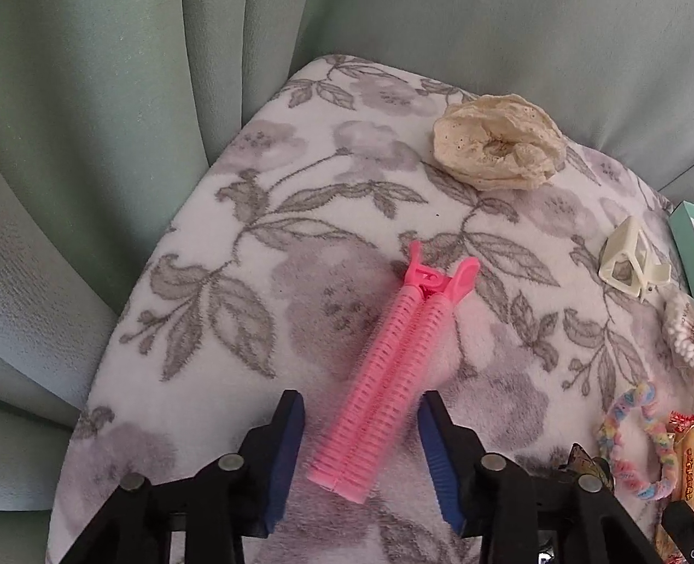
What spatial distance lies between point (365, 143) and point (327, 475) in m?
0.193

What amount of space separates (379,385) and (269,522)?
0.209 ft

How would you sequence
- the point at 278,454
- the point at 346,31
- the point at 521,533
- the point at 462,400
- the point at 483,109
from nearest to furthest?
the point at 521,533, the point at 278,454, the point at 462,400, the point at 483,109, the point at 346,31

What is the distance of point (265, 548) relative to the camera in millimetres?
91

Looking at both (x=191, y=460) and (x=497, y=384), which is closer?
(x=191, y=460)

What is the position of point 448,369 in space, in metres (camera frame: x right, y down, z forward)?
(0.044, 0.037, 0.136)

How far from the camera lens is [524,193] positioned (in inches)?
8.09

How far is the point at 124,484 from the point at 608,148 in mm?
423

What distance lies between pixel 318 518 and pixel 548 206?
23.1 cm

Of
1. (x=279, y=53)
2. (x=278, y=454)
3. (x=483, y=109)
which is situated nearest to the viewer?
(x=278, y=454)

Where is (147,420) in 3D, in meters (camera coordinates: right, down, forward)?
(-0.082, 0.054, 0.111)

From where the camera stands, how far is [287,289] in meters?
0.148

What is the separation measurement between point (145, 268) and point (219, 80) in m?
0.117

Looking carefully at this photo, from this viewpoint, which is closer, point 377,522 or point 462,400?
point 377,522

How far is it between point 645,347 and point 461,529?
19.1cm

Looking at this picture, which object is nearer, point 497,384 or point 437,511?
point 437,511

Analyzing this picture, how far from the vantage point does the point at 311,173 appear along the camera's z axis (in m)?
0.188

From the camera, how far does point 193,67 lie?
0.144 metres

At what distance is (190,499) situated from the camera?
0.058 m

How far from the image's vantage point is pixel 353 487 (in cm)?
9.5

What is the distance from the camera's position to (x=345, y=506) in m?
0.103

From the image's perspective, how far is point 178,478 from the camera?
0.101 meters

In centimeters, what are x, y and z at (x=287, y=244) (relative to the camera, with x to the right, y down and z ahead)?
(-2.9, -1.9, 16.1)
